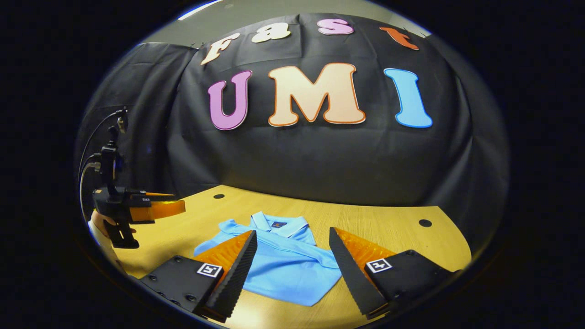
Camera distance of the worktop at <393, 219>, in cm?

approximately 37.6 cm

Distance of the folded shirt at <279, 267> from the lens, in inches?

approximately 9.0 in

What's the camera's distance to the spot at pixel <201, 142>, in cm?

approximately 65.7 cm

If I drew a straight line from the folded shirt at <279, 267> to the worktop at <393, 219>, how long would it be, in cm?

approximately 39.1 cm

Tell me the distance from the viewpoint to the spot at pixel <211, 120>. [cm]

approximately 60.2 cm

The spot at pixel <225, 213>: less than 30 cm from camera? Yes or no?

no

